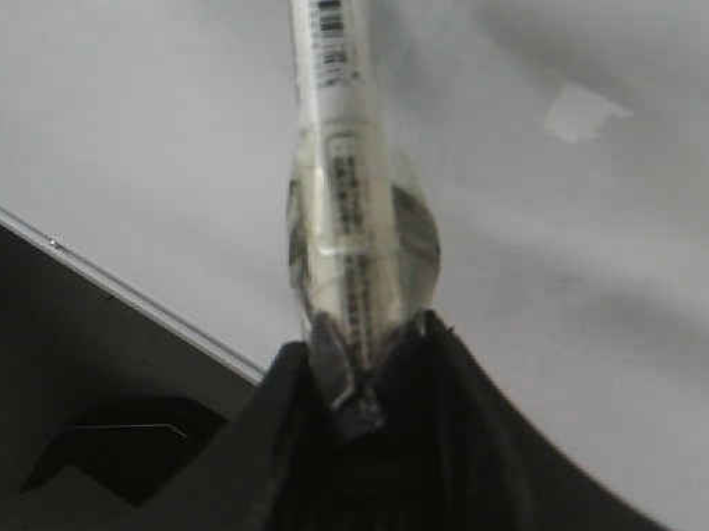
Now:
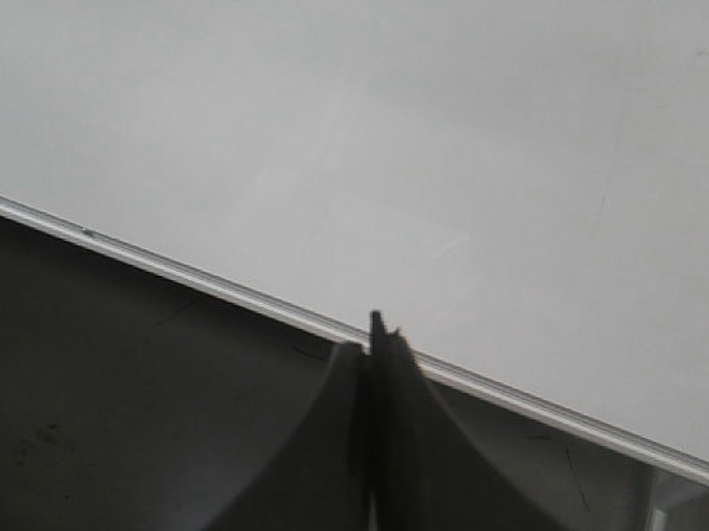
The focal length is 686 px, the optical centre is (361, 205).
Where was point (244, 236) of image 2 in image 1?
[269, 327]
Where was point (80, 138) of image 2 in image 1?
[10, 137]
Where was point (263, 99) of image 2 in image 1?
[282, 171]
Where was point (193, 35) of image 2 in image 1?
[139, 33]
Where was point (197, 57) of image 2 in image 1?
[154, 73]
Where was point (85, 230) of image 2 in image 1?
[55, 244]
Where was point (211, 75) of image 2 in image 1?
[184, 109]
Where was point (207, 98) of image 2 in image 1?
[183, 140]
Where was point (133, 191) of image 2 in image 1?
[102, 224]
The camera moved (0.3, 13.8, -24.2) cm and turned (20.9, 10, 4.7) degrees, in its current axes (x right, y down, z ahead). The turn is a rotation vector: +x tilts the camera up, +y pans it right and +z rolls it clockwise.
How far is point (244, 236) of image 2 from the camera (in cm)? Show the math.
Same point in image 1: (269, 327)
Lens distortion: small
Without the rotation = (269, 327) rotated by (-20.9, -10, -4.7) degrees = (141, 645)
Disparity in y = 645 − 236 = 409 px
Pixels from centre = 645 − 205 = 440 px
Depth = (focal length × move down − pixels from centre × move ahead) ÷ disparity = (686 × 13.8 − 440 × (-24.2)) ÷ 409 = (9466.8 − (-10648)) ÷ 409 = 20114.8 ÷ 409 = 49.2 cm
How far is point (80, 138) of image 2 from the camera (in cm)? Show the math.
Same point in image 1: (10, 137)
Lens distortion: small
Without the rotation = (10, 137) rotated by (-20.9, -10, -4.7) degrees = (-172, 440)
Disparity in y = 440 − 138 = 302 px
Pixels from centre = 440 − 205 = 235 px
Depth = (focal length × move down − pixels from centre × move ahead) ÷ disparity = (686 × 13.8 − 235 × (-24.2)) ÷ 302 = (9466.8 − (-5687)) ÷ 302 = 15153.8 ÷ 302 = 50.2 cm
